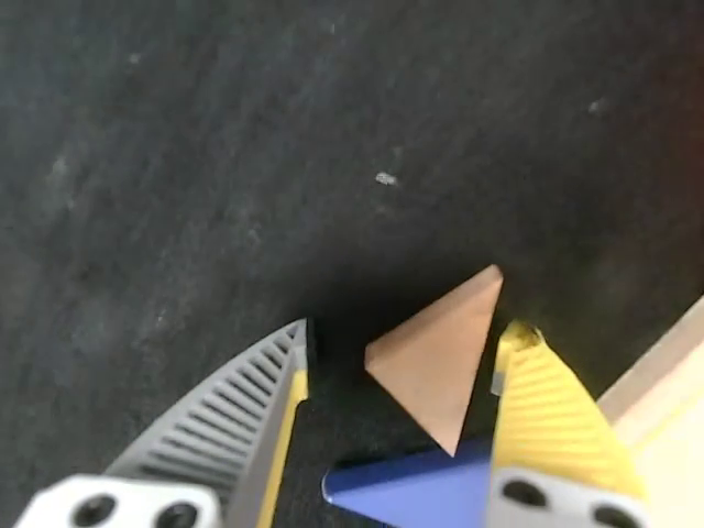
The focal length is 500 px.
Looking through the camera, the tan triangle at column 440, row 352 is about 11.1 cm away.
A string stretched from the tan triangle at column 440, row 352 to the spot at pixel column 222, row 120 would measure 6.7 cm.
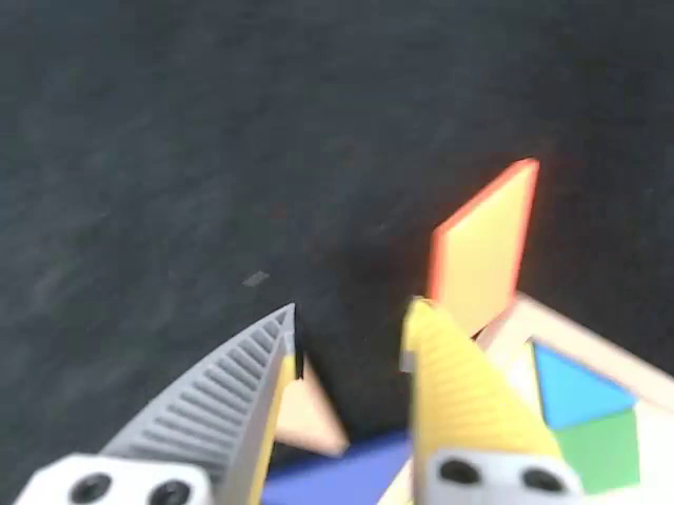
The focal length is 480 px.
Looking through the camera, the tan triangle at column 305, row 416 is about 16.1 cm away.
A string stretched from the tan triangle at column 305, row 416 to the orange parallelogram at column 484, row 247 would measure 8.0 cm.
